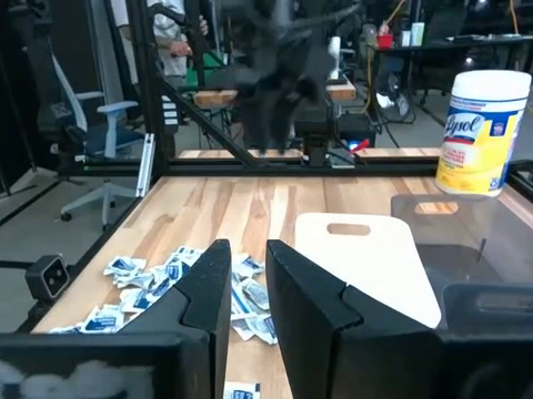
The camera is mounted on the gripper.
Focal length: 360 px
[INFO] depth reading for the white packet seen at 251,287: 18.5 inches
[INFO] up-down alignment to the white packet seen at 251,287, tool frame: 8.6 inches down
